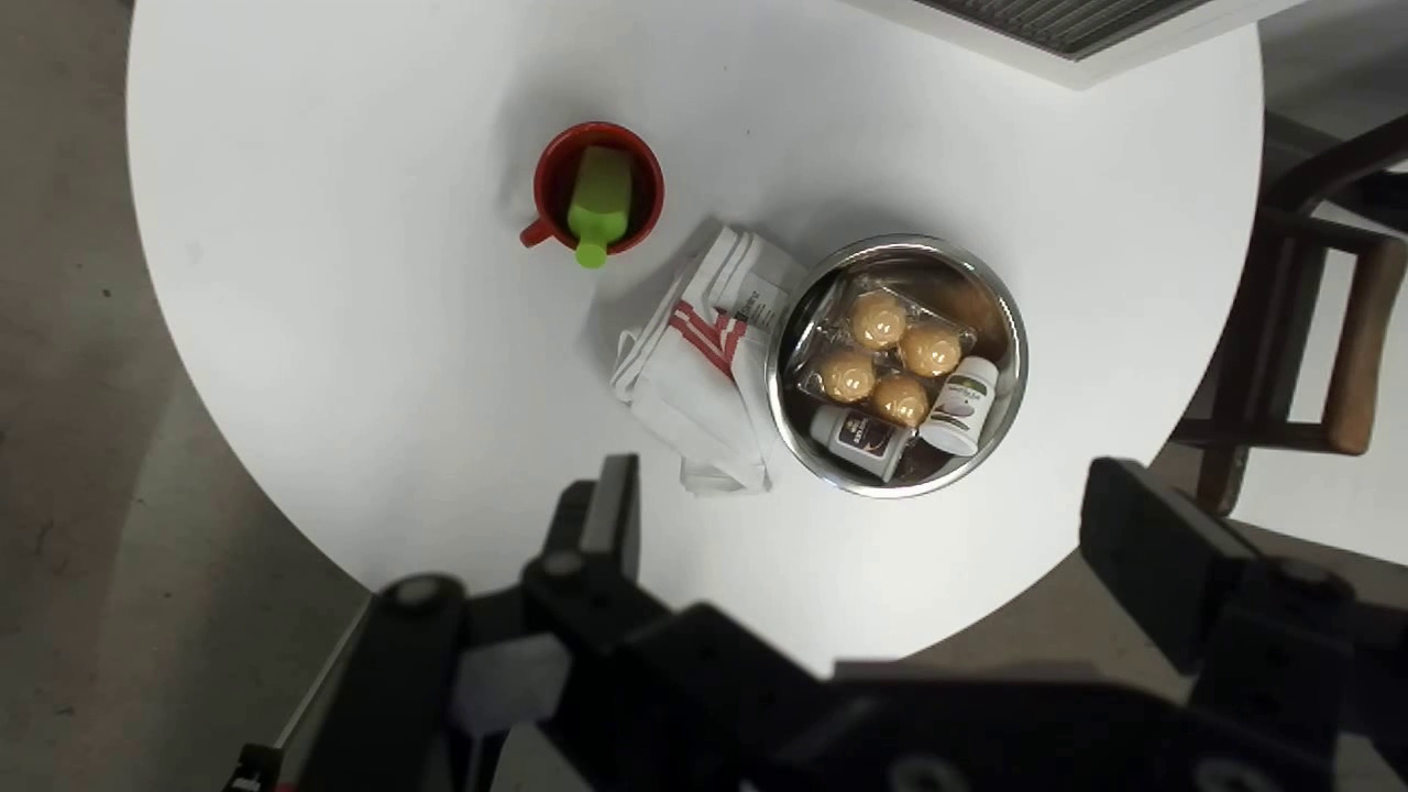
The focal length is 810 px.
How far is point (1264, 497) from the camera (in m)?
1.286
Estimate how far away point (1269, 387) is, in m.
1.048
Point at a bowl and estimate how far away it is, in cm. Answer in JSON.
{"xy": [977, 292], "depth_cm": 60.5}
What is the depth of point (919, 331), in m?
0.614
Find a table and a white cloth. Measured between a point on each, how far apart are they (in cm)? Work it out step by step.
Table: pixel (362, 329), depth ~ 63.2 cm
White cloth: pixel (693, 409), depth ~ 65.2 cm
Offset in the image plane ~ 26.6 cm
Depth offset = 65.2 - 63.2 = 2.0 cm
Straight-line distance = sqrt(offset in the image plane**2 + depth offset**2) = sqrt(26.6**2 + 2.0**2) = 26.7 cm
